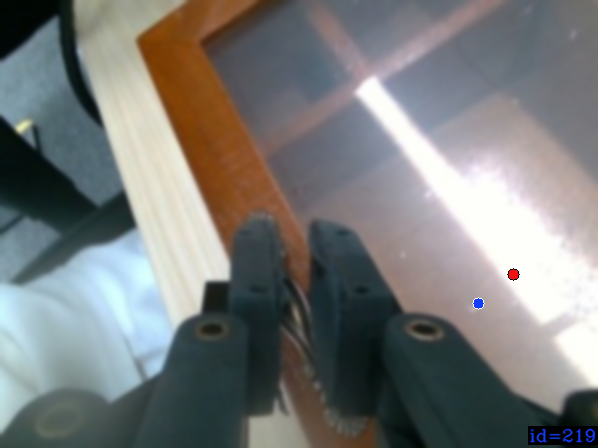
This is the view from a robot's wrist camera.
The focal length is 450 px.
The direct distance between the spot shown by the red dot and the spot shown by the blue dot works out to 1.6 centimeters.
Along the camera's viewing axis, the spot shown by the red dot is 17.3 centimeters out.
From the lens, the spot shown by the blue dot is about 17.3 centimeters away.
